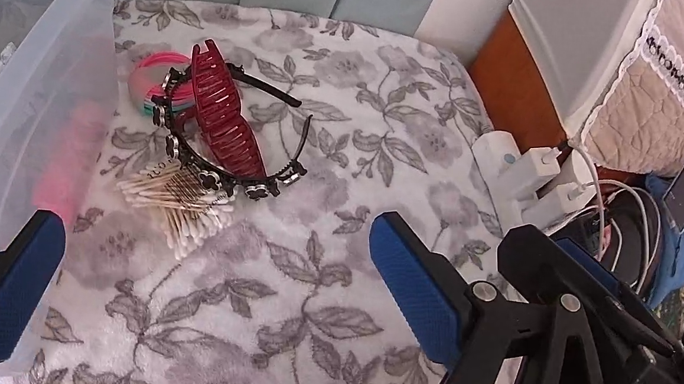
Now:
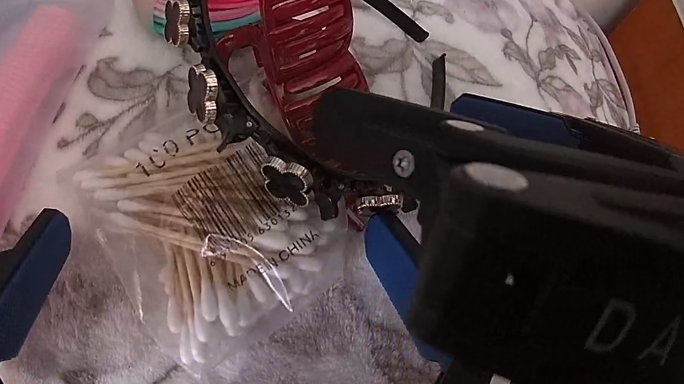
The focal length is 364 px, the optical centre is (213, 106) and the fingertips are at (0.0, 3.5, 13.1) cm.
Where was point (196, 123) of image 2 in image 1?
[170, 157]
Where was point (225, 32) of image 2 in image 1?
[181, 111]
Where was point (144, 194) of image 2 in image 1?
[150, 188]
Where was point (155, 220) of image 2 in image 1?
[156, 198]
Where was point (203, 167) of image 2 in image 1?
[177, 172]
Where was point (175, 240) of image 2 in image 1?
[166, 205]
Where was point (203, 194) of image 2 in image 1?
[178, 184]
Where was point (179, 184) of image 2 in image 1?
[167, 181]
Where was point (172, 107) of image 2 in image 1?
[158, 150]
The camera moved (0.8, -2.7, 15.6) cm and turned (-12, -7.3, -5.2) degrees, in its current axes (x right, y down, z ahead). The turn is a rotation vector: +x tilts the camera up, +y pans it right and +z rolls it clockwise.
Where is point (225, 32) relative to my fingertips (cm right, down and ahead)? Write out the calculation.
Match in image 1: (181, 111)
Lens distortion: small
Corrected for the turn = (181, 111) rotated by (12, 7.3, 5.2) degrees = (231, 33)
Parallax in x = 231 - 225 = 6 px, too small to triangulate
Depth by eye ~ 13.9 cm
Right of the camera = (x - centre x) * depth / focal length = (225 - 213) * 13.9 / 364 = 0.5 cm
Down from the camera = (y - centre y) * depth / focal length = (32 - 106) * 13.9 / 364 = -2.8 cm
From the fingertips = (right, down, depth) - fingertips = (0.5, -2.8, 13.9) - (0.0, 3.5, 13.1) = (0.5, -6.3, 0.8) cm
Would closing now pinch that exact spot? no
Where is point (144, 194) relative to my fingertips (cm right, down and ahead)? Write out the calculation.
Match in image 1: (150, 188)
Lens distortion: small
Corrected for the turn = (150, 188) rotated by (12, 7.3, 5.2) degrees = (194, 106)
Parallax in y = 106 - 194 = -88 px
Pixels from centre = 106 - 106 = 0 px
Depth = (focal length * move down - pixels from centre * move ahead) / parallax = (364 * (-2.7) - 0 * 15.6) / (-88) = (-982.8 - 0) / (-88) = -982.8 / (-88) = 11.2 cm
Right of the camera = (x - centre x) * depth / focal length = (144 - 213) * 11.2 / 364 = -2.1 cm
Down from the camera = (y - centre y) * depth / focal length = (194 - 106) * 11.2 / 364 = 2.7 cm
From the fingertips = (right, down, depth) - fingertips = (-2.1, 2.7, 11.2) - (0.0, 3.5, 13.1) = (-2.1, -0.8, -1.9) cm
Would closing now pinch that exact spot? maybe
